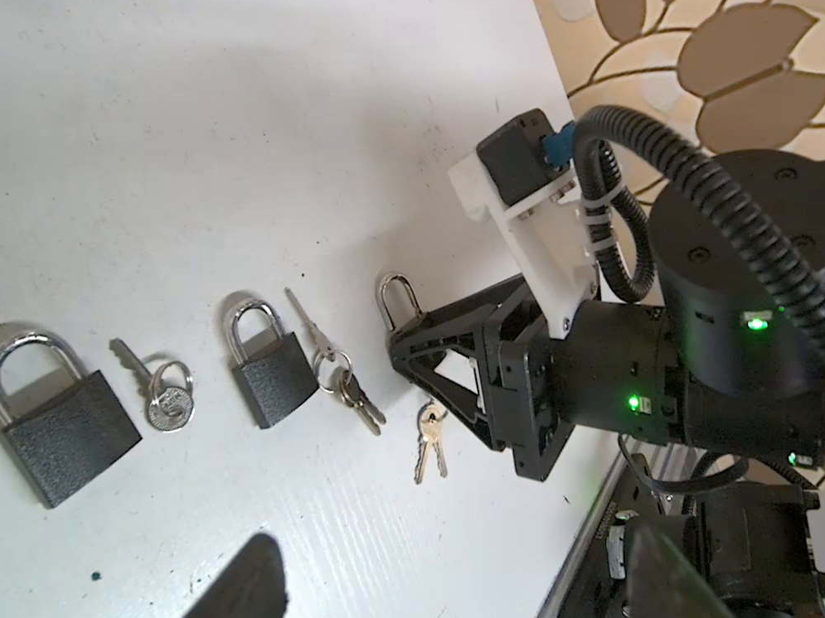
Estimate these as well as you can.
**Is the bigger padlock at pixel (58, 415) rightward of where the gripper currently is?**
no

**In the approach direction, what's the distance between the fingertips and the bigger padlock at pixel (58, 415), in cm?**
Approx. 7.7 centimeters.

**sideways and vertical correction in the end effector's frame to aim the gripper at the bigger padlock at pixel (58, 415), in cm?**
12.8 centimeters left / 3.7 centimeters down.

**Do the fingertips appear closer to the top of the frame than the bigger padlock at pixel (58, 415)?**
No.

